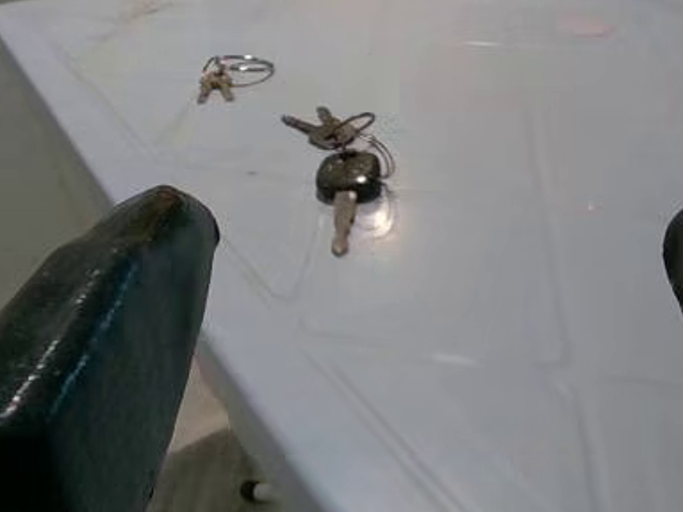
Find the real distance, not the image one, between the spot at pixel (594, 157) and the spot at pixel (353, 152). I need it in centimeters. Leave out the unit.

13.2

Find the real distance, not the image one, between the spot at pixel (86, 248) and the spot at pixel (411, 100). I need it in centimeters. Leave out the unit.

39.3

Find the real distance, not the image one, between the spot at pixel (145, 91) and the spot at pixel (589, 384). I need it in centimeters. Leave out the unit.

36.2

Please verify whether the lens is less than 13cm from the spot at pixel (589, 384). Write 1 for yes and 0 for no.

0

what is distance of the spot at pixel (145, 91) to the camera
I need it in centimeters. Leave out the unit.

49.5

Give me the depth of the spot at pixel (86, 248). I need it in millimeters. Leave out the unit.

80

